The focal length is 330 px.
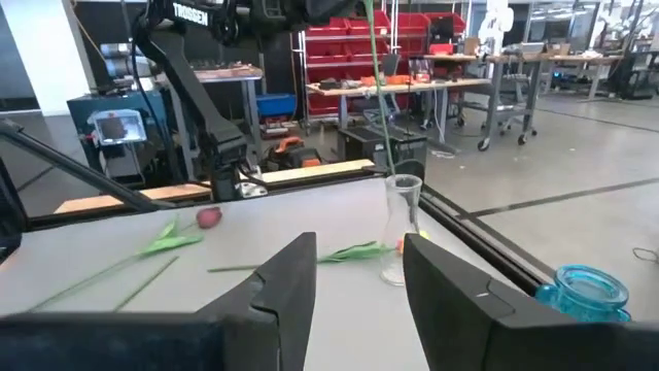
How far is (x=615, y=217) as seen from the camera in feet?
7.349

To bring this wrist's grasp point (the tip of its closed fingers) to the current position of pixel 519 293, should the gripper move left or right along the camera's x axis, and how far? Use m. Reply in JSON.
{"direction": "right", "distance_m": 0.027}

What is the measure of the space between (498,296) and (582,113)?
19.237ft

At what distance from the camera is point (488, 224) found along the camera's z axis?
2241mm

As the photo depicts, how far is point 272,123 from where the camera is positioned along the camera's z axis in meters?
4.373

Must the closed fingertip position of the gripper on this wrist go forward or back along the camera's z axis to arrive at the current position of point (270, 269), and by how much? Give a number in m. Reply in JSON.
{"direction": "back", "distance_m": 0.033}

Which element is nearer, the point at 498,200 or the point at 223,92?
the point at 498,200

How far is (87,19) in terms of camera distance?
142.12 inches

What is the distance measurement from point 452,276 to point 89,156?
9.489 ft

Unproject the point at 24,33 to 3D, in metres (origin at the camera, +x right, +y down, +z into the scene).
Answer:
(-3.398, -1.699, 3.664)

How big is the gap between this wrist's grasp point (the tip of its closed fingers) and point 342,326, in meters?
0.321

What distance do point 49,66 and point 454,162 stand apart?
15.282ft

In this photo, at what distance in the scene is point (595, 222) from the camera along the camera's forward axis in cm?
221.2

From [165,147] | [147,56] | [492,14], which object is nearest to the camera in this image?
[147,56]

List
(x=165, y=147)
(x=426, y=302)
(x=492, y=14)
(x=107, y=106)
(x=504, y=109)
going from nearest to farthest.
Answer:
(x=426, y=302) → (x=107, y=106) → (x=165, y=147) → (x=492, y=14) → (x=504, y=109)

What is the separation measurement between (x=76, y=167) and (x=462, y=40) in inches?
175.61

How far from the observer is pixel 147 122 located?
7.901ft

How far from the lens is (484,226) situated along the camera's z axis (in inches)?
87.20

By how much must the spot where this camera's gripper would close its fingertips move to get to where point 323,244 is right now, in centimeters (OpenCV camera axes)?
(-2.2, 7.6, 43.4)

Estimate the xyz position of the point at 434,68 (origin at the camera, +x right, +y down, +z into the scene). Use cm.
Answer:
(121.1, -138.9, 389.3)

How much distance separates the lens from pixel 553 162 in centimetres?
317.1

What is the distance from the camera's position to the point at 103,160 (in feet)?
7.933

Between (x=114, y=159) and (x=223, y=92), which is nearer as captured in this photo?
(x=114, y=159)

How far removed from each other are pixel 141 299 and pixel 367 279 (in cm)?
30.6

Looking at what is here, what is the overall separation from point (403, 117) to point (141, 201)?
13.174ft

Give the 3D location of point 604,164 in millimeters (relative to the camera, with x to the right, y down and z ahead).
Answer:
(2563, -211, 3080)

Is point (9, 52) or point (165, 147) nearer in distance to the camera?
point (165, 147)
